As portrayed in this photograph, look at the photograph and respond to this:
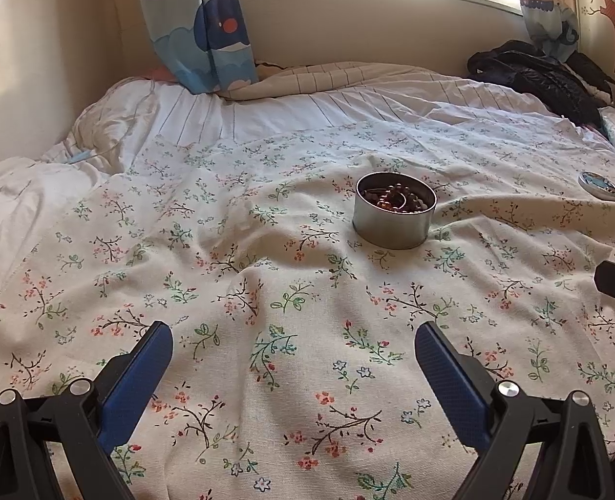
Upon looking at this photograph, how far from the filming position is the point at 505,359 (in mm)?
184

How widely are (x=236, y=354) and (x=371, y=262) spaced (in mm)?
162

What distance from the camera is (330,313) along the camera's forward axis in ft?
0.81

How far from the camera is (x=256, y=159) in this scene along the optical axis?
20.99 inches

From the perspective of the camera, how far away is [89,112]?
0.63m

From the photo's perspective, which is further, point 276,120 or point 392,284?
point 276,120

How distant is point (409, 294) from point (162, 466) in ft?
0.81

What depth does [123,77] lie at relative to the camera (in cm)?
93.2

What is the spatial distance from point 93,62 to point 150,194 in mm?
804

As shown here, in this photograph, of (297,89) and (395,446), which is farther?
(297,89)

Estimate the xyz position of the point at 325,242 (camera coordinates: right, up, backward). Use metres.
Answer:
(0.018, 0.008, -0.304)

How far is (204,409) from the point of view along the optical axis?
0.614ft

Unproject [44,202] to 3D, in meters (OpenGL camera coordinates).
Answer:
(-0.354, 0.061, -0.288)

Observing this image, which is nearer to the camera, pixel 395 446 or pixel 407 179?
pixel 395 446

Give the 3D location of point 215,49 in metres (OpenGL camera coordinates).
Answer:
(-0.300, 0.671, -0.813)

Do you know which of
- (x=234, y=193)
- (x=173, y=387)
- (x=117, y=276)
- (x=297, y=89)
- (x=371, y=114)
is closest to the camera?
(x=173, y=387)

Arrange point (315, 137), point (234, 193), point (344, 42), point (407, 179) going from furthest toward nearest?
point (344, 42), point (315, 137), point (234, 193), point (407, 179)

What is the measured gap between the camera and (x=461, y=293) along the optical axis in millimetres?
259

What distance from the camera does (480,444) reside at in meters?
0.06

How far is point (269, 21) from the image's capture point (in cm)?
91.0

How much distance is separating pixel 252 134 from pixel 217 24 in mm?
516

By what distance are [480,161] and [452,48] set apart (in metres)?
0.95

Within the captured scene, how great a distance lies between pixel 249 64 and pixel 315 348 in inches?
39.29
